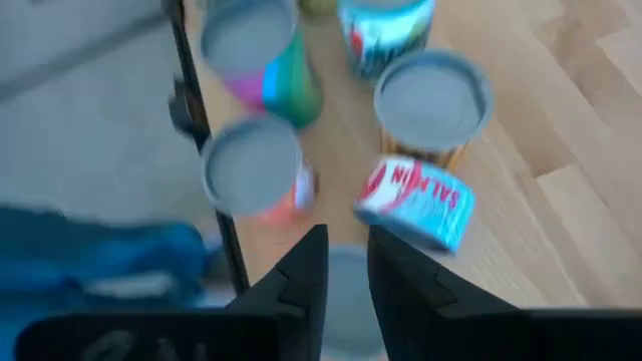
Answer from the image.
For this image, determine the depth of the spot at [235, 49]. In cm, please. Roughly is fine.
Looks like 19 cm.

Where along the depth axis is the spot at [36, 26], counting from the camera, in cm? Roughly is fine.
172 cm from the camera.

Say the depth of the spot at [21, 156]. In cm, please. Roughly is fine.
Its depth is about 150 cm.

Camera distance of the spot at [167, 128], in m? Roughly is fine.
1.37 m, roughly.

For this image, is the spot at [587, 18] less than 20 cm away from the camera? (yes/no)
no

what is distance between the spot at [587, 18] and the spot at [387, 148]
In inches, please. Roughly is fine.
Looks like 15 in.

